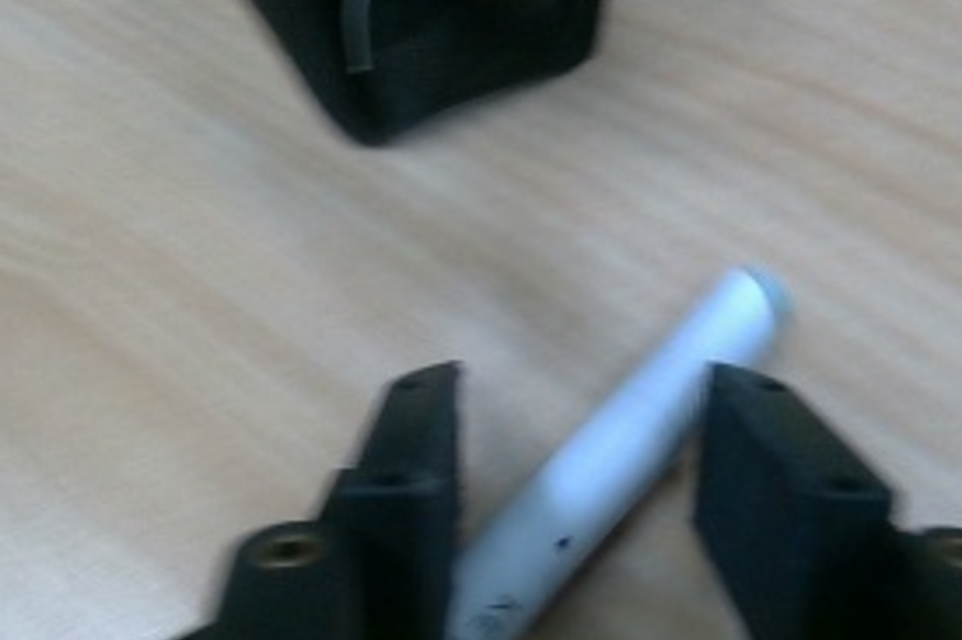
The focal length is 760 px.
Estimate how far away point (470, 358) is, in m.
0.122
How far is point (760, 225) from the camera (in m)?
0.132
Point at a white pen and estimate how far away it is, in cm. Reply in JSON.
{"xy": [606, 449], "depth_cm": 10.6}
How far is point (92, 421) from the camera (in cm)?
11.9
